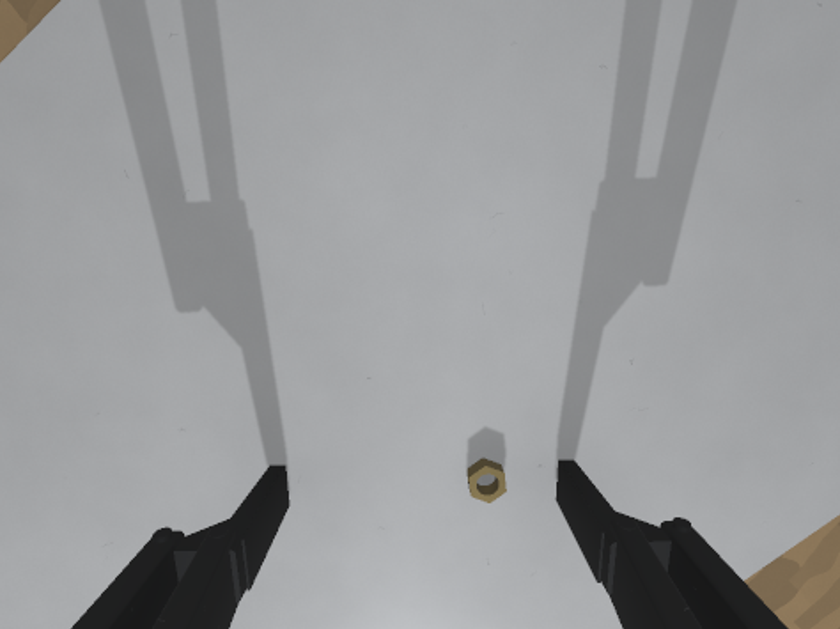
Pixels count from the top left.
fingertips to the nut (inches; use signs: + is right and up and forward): [+1.0, -0.1, +0.0]
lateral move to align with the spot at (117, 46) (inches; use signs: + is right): -3.6
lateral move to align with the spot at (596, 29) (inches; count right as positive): +2.1
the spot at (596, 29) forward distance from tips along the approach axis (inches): 0.4
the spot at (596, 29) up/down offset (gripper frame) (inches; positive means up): +5.9
